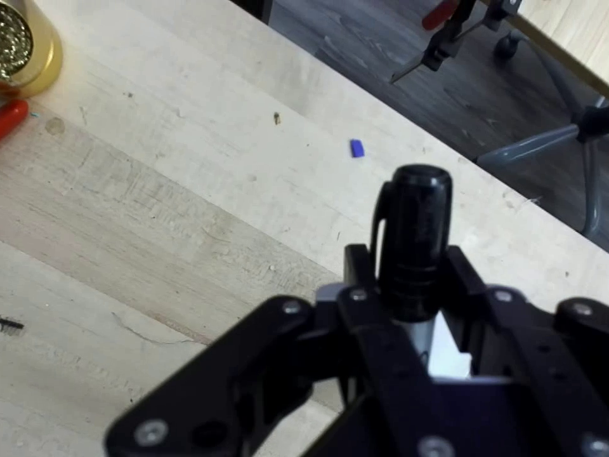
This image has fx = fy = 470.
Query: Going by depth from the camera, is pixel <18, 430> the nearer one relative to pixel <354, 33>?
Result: Yes.
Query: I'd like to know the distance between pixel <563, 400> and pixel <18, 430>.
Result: About 14.1 inches.
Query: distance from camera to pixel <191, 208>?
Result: About 13.5 inches.
